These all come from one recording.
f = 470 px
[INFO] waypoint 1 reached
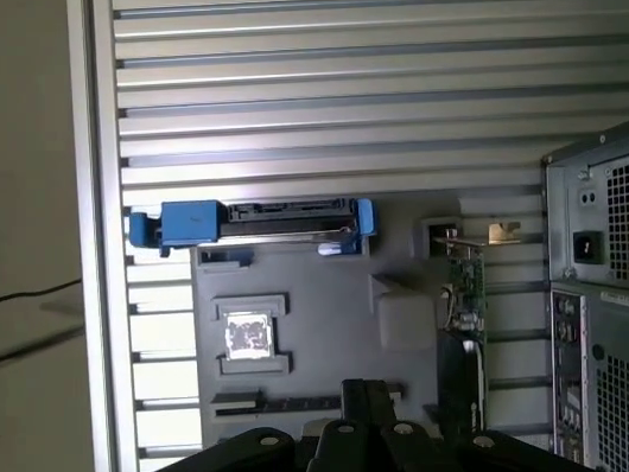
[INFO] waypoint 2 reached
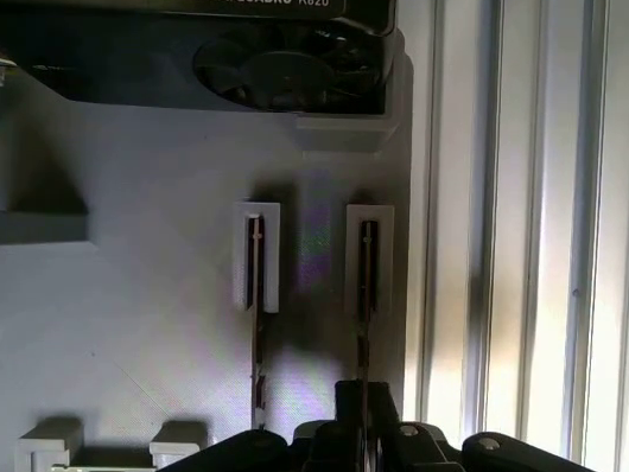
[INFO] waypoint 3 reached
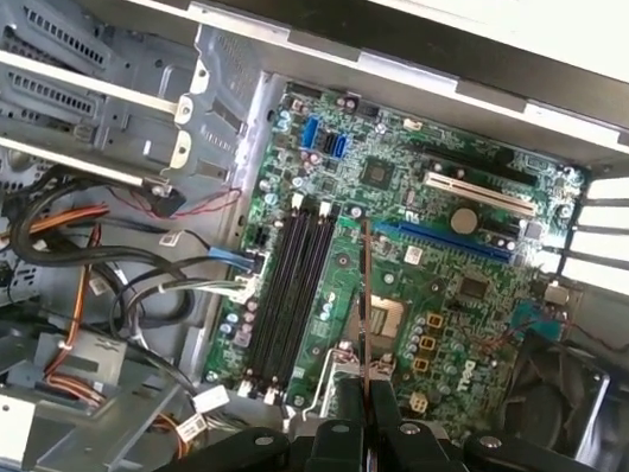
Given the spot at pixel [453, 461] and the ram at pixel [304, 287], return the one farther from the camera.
the ram at pixel [304, 287]

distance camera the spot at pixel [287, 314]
36.4 cm

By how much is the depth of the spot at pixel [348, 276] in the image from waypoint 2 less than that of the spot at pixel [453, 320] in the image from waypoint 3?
20.0 cm

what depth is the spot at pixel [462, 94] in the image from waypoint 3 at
20.7 cm

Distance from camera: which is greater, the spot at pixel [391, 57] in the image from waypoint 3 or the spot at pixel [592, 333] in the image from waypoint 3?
the spot at pixel [592, 333] in the image from waypoint 3

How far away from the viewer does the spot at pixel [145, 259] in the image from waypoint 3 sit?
34.0 cm

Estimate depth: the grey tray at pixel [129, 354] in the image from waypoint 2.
17.2 cm

